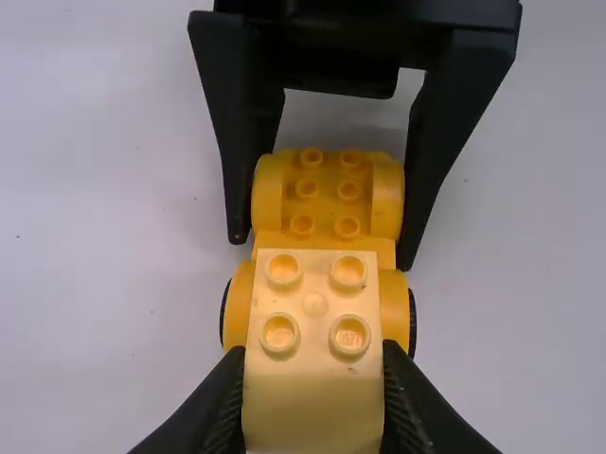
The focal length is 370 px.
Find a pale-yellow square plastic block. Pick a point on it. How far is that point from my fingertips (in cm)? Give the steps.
Where the fingertips would meet: pixel (313, 364), depth: about 9.5 cm
Pale-yellow square plastic block: pixel (314, 342), depth: about 8.5 cm
Ahead = object depth - fingertip depth = 8.5 - 9.5 = -1.0 cm
Right of the fingertips: about 0.0 cm
Down from the fingertips: about -0.9 cm
Distance = sqrt(ahead^2 + right^2 + down^2) = sqrt((-1.0)^2 + 0.0^2 + (-0.9)^2) = 1.3 cm
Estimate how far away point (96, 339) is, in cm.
13.9
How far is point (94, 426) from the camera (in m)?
0.123
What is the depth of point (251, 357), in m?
0.084
